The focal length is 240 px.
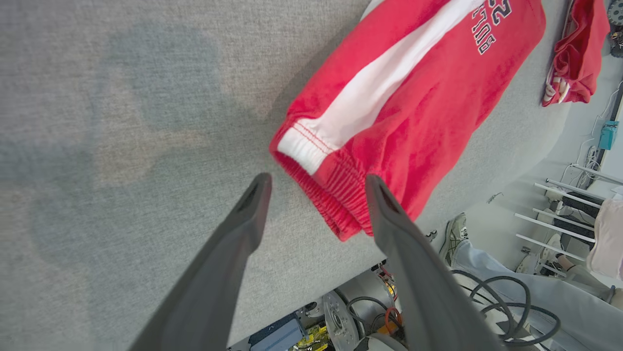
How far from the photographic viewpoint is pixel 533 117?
0.381m

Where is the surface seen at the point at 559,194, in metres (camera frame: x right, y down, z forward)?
(2.179, 0.247, 1.984)

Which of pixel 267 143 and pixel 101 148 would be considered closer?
pixel 101 148

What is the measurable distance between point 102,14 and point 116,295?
0.520 ft

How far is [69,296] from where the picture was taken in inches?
5.13

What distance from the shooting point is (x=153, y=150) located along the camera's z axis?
12.7 cm

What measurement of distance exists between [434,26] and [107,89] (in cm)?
20.3

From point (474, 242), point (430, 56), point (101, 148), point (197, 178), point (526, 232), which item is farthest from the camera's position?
point (526, 232)

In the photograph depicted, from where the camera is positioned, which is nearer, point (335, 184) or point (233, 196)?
point (335, 184)

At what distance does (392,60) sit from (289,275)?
0.196 meters

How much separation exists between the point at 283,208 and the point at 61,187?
4.98 inches

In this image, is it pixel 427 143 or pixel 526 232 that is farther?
pixel 526 232

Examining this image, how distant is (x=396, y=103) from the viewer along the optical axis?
0.503 ft

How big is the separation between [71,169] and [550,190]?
9.592ft

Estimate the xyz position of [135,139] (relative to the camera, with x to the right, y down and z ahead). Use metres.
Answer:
(-0.091, -0.014, 0.122)

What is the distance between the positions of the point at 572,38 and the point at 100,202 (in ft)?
1.882

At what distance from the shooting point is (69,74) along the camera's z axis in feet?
0.335

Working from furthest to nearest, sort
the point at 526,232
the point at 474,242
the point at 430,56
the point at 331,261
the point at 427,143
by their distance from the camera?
the point at 526,232 > the point at 474,242 > the point at 331,261 > the point at 427,143 > the point at 430,56

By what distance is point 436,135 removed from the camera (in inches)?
8.15

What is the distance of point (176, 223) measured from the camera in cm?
14.7

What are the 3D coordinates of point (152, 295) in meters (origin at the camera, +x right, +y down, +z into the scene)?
(-0.107, 0.087, 0.157)

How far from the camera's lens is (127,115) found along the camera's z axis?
117 mm

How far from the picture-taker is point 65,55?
3.91 inches
